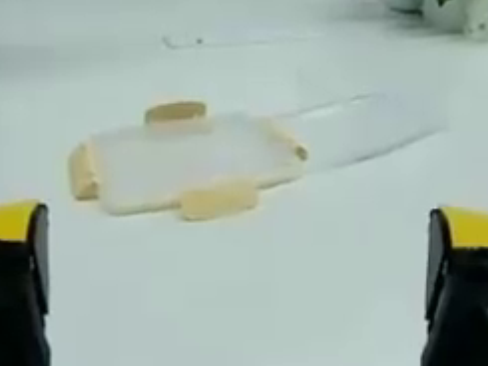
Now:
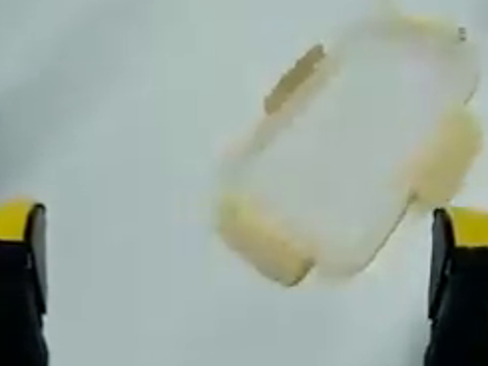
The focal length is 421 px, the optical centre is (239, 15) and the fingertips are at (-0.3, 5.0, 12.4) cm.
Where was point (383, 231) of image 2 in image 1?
[147, 208]
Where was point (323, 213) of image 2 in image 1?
[127, 182]
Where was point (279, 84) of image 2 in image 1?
[158, 107]
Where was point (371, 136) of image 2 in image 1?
[189, 167]
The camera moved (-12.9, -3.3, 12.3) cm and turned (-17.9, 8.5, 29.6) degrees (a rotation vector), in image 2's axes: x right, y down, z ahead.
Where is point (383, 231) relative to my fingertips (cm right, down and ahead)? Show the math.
Match in image 1: (147, 208)
Lens distortion: too large to triangulate
Depth by eye ≈ 19.0 cm
Right of the camera ≈ 7.5 cm
Down from the camera ≈ 11.3 cm
Offset = (right, down, depth) - fingertips = (7.5, 11.3, 19.0) - (-0.3, 5.0, 12.4) = (7.8, 6.3, 6.6) cm
Between the fingers? no
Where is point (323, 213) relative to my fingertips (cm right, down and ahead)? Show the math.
Match in image 1: (127, 182)
Lens distortion: noticeable, but triangulation still works here
Corrected for the turn = (127, 182) rotated by (17.9, -8.5, -29.6) degrees = (134, 97)
Parallax in x = 134 - 323 = -189 px
Pixels from centre = 134 - 239 = -105 px
Depth = (focal length × move right - pixels from centre × move ahead) / parallax = (421 × (-12.9) - (-105) × 12.3) / (-189) = (-5430.9 - (-1291.5)) / (-189) = -4139.4 / (-189) = 21.9 cm
Right of the camera ≈ 4.8 cm
Down from the camera ≈ 11.4 cm
Offset = (right, down, depth) - fingertips = (4.8, 11.4, 21.9) - (-0.3, 5.0, 12.4) = (5.1, 6.4, 9.5) cm
Between the fingers? no
